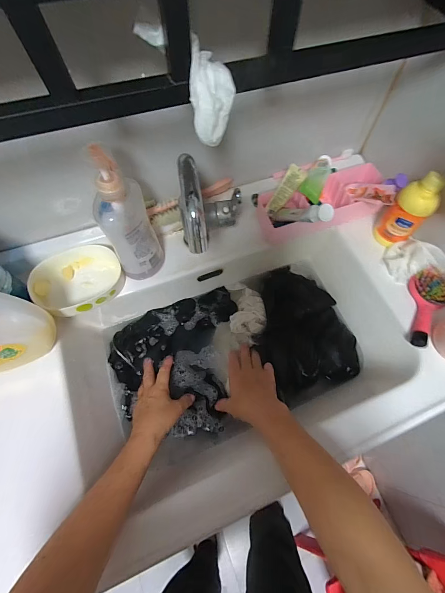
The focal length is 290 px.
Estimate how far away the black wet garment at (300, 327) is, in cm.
56.6
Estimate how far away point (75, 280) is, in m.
0.456
